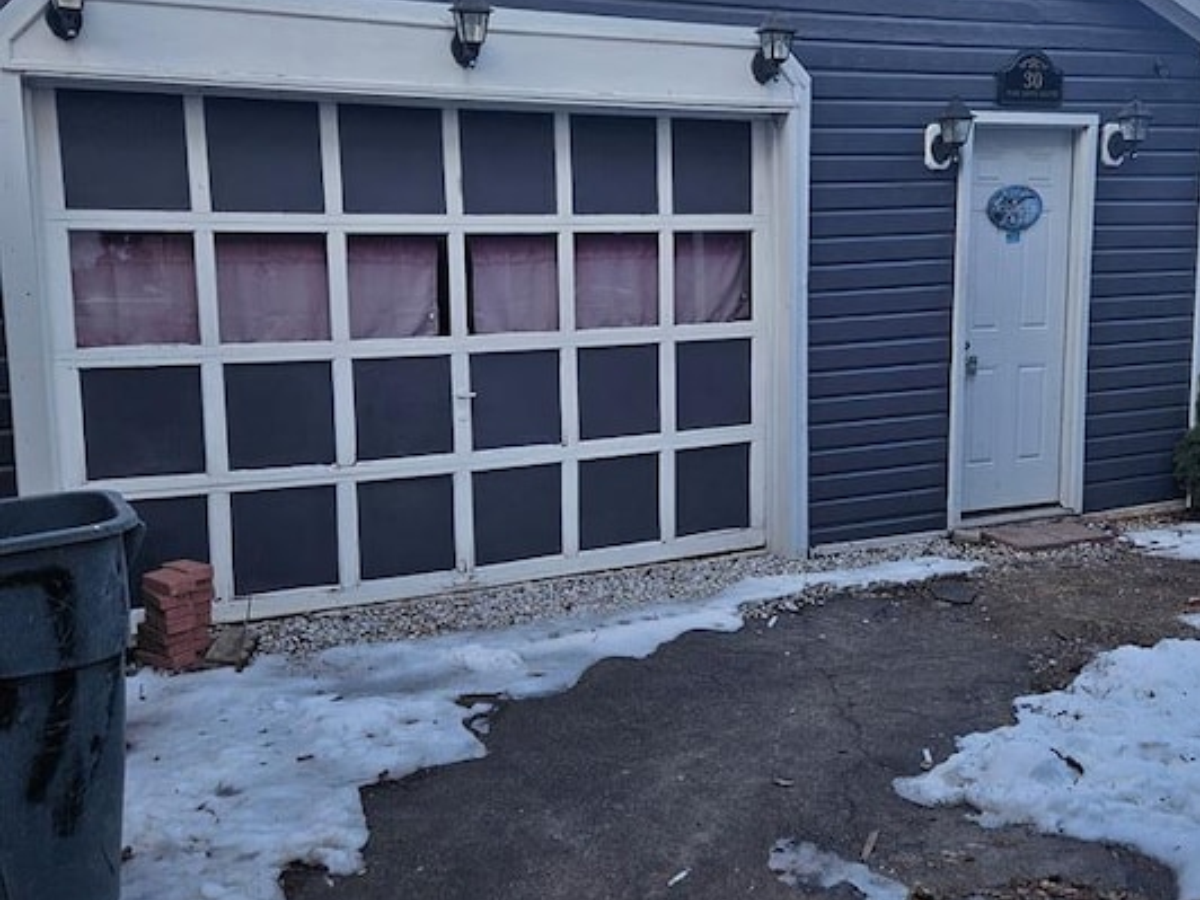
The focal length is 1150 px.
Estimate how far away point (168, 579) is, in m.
4.438
